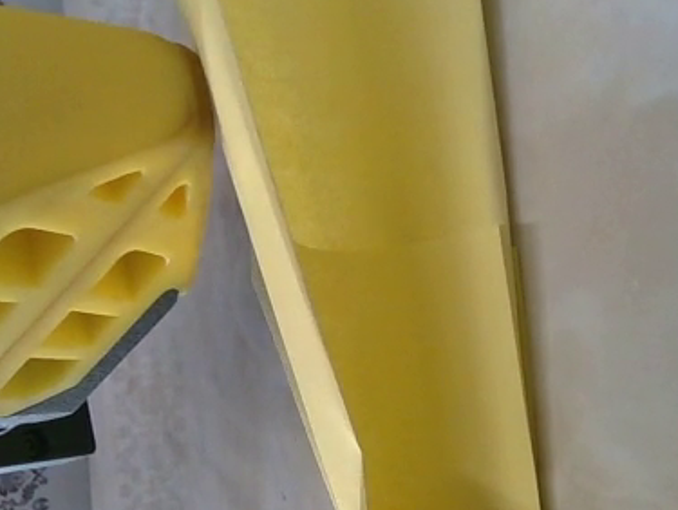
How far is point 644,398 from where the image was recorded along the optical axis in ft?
0.22

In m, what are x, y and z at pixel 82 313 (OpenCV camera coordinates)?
(-0.039, 0.009, 0.110)

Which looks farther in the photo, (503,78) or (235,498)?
(235,498)

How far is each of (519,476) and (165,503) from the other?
0.25 m

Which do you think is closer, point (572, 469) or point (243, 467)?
point (572, 469)

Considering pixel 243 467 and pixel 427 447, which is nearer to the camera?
pixel 427 447

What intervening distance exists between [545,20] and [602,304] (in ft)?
0.10

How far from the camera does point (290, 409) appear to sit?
0.506 feet

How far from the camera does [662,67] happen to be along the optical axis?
0.06 meters

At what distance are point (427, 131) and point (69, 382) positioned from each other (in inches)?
2.92

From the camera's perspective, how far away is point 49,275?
0.311ft

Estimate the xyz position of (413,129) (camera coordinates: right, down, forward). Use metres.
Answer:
(0.009, -0.015, 0.086)

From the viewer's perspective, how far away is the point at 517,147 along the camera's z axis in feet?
0.27

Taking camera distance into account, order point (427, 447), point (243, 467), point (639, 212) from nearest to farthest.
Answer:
point (639, 212) → point (427, 447) → point (243, 467)

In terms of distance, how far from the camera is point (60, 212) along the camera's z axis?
0.09 metres

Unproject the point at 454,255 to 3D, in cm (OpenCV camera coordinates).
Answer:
(1.4, 0.0, 8.4)

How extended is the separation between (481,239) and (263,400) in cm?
10.2

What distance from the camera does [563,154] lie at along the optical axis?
0.07 metres

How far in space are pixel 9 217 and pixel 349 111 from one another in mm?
42

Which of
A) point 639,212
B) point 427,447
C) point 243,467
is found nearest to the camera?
point 639,212

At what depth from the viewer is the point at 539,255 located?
0.08 metres

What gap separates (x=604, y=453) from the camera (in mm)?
71
